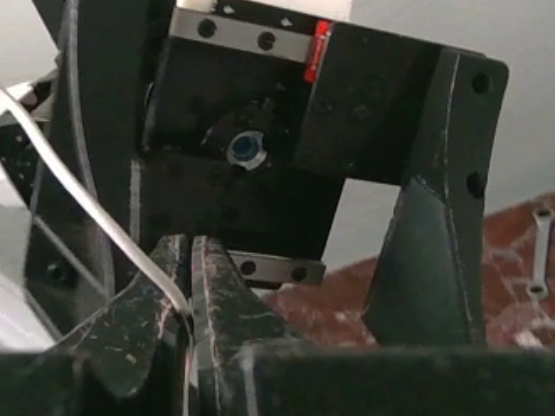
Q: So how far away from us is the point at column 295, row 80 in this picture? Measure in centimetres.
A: 21.9 centimetres
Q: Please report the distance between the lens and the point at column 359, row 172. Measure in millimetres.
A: 227 millimetres
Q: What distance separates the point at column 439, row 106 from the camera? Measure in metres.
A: 0.214 metres
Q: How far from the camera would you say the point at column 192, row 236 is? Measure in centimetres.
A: 22.3 centimetres
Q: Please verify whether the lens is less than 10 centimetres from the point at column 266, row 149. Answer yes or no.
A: no
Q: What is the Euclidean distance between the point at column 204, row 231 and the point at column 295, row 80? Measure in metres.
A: 0.059 metres
